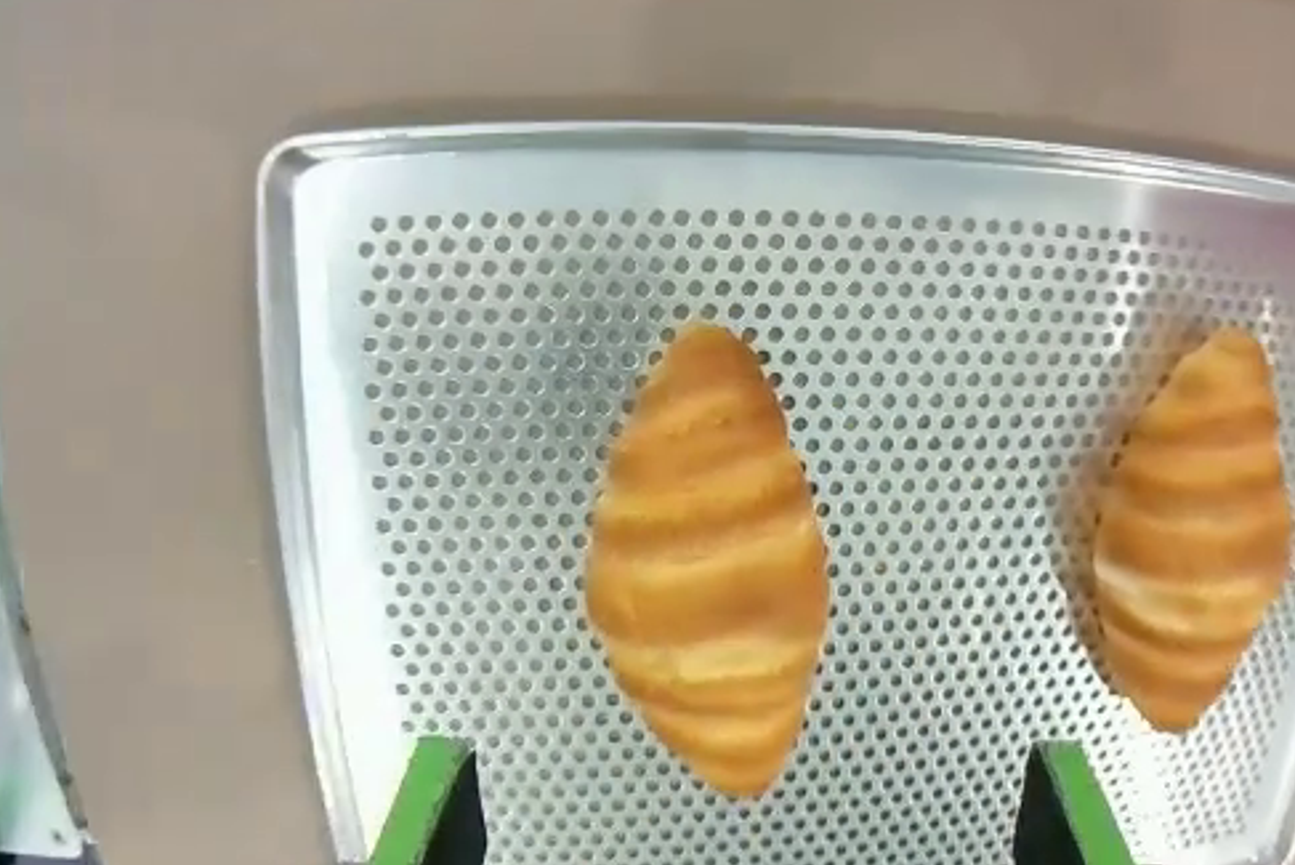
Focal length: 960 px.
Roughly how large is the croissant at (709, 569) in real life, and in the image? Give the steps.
Real size ~ 12.3 cm
Opposite edges: (684, 759), (740, 342)
Size in the image = sqrt((740 - 684)**2 + (759 - 342)**2) = 421 px
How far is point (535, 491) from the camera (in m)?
0.288
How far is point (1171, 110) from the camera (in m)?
0.290
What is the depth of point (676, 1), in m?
0.258
